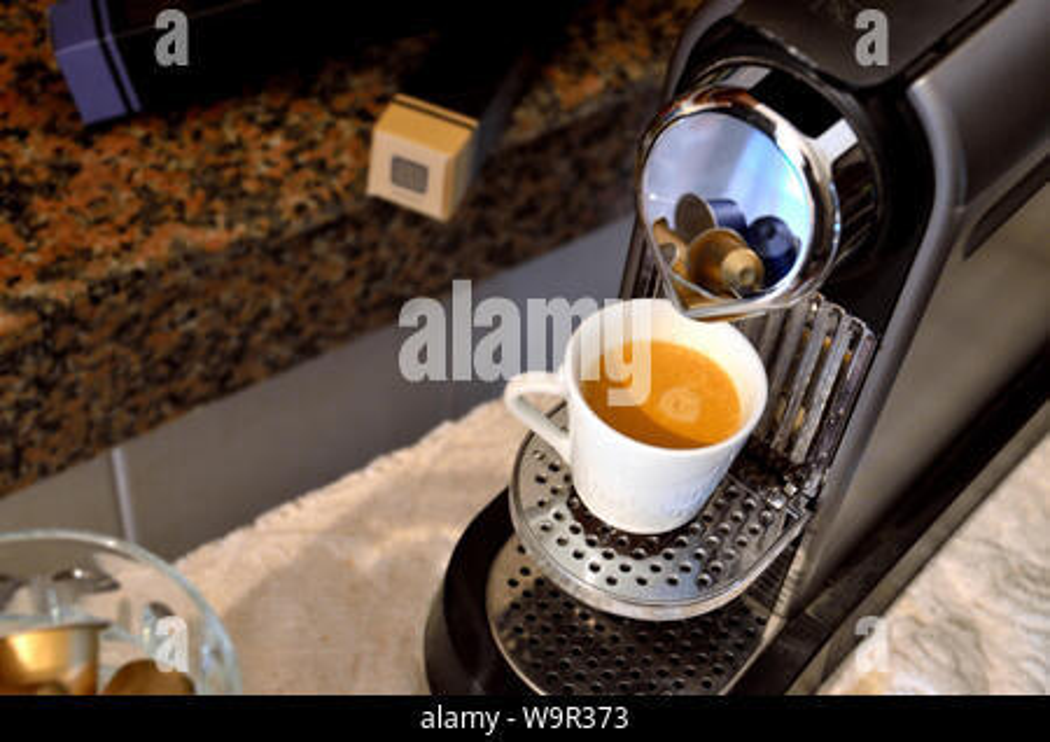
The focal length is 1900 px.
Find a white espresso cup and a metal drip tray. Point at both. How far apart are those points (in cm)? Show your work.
White espresso cup: at (624, 458), depth: about 57.6 cm
Metal drip tray: at (656, 558), depth: about 61.0 cm
Difference in the image plane: about 3.6 cm
Depth difference = 61.0 - 57.6 = 3.4 cm
Distance = sqrt(difference in the image plane^2 + depth difference^2) = sqrt(3.6^2 + 3.4^2) = 5.0 cm
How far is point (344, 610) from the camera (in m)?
0.733
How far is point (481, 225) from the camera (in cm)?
78.8
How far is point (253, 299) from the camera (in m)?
0.733
